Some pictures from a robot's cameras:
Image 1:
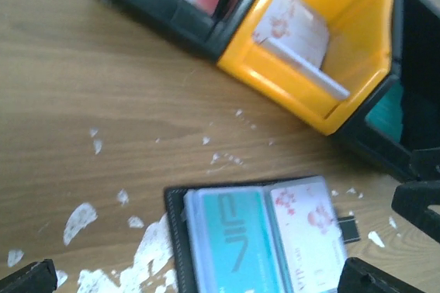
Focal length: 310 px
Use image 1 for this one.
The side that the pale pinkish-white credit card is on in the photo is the right.
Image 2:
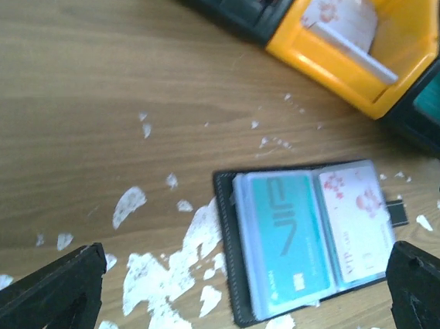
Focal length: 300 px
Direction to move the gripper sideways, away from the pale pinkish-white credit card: left.
